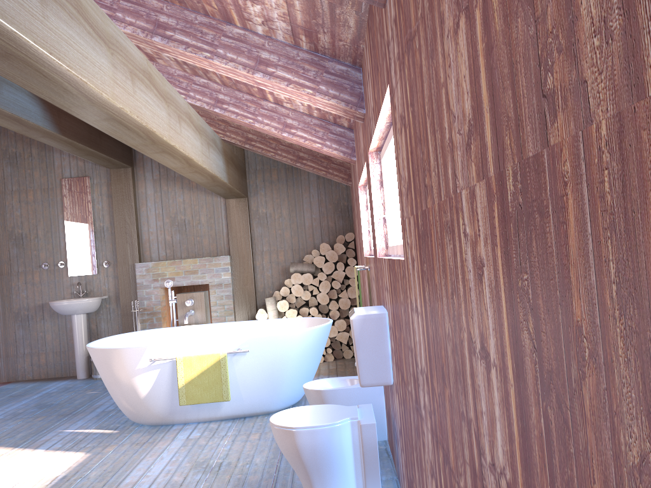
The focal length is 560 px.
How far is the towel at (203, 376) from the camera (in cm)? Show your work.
Edge pixels: (177, 381), (228, 377)
Physical span ≈ 37.3 cm
Apparent span = √((228 − 177)² + (381 − 377)²) = 51 px
Distance from the camera = focal length × physical span / apparent span = 560 × 37.3 / 51 = 409.6 cm
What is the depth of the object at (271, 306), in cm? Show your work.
Edge pixels: (270, 296), (274, 319)
Physical span ≈ 25.5 cm
Apparent span = √((274 − 270)² + (319 − 296)²) = 23 px
Distance from the camera = focal length × physical span / apparent span = 560 × 25.5 / 23 = 620.9 cm
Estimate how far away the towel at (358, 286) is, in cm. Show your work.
Edge pixels: (359, 265), (357, 306)
Physical span ≈ 30.8 cm
Apparent span = √((359 − 357)² + (306 − 265)²) = 41 px
Distance from the camera = focal length × physical span / apparent span = 560 × 30.8 / 41 = 420.7 cm
